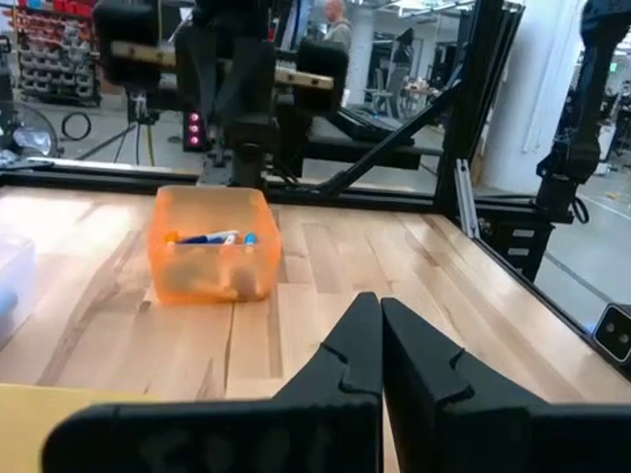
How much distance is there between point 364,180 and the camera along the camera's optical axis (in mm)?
841

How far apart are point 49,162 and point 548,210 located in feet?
3.070

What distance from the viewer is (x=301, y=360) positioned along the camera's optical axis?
365 mm

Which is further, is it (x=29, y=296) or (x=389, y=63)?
(x=389, y=63)

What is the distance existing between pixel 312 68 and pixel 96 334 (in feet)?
0.944

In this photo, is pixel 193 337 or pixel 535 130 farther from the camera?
pixel 535 130

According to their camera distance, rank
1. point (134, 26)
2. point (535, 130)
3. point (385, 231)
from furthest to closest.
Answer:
1. point (535, 130)
2. point (385, 231)
3. point (134, 26)

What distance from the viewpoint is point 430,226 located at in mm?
713

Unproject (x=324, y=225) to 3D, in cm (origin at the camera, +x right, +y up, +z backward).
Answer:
(1.5, 1.7, -66.2)

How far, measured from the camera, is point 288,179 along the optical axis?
78.1cm

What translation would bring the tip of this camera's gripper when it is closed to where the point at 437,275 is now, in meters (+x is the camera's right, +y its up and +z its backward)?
(0.141, -0.030, -0.436)

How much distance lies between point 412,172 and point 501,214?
19.6 centimetres

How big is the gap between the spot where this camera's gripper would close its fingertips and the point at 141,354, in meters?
0.301

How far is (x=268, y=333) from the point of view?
39.8cm

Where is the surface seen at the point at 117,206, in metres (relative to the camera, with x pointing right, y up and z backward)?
(-0.288, 0.043, -0.644)

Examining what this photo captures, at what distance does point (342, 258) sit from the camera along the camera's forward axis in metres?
0.564

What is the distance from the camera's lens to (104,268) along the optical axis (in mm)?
477

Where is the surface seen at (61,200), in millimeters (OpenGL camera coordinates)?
(-368, 52, -641)

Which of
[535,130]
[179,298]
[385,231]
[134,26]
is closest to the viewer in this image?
[134,26]

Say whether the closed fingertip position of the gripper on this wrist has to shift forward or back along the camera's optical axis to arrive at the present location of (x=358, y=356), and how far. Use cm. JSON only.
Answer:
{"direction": "back", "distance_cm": 3.7}

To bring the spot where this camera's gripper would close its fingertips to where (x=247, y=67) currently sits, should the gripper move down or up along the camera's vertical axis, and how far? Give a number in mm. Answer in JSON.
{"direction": "up", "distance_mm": 144}

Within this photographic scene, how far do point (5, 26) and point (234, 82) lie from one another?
4425mm

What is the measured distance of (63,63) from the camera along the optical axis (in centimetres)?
377.4

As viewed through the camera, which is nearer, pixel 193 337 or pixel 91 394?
pixel 91 394

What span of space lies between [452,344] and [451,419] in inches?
0.87

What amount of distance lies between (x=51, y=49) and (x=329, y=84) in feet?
14.069

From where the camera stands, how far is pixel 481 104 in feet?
2.408
